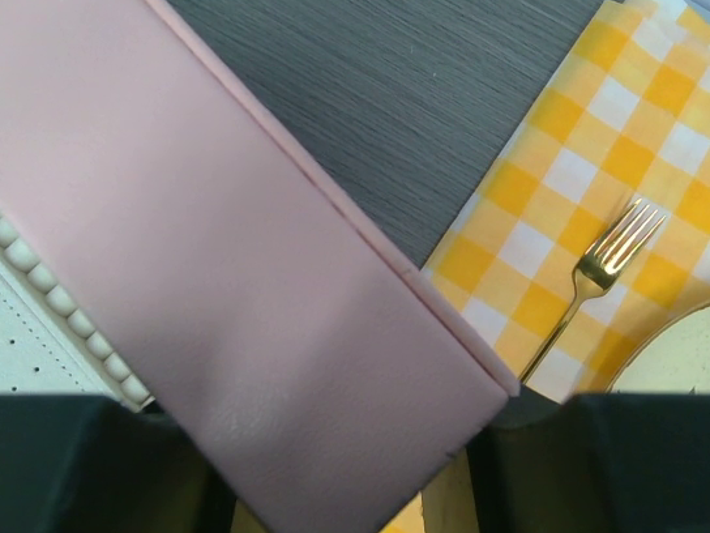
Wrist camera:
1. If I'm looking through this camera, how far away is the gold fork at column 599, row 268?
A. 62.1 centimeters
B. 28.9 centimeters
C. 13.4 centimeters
B.
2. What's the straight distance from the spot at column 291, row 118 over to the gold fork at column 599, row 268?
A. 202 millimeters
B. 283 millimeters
A.
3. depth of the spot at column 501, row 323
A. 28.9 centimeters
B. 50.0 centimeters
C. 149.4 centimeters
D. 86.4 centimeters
A.
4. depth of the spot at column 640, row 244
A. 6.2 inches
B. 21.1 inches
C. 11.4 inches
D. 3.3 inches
C.
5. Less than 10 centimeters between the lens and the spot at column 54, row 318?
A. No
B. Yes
A.
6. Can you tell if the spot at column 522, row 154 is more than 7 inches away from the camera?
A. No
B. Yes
B.
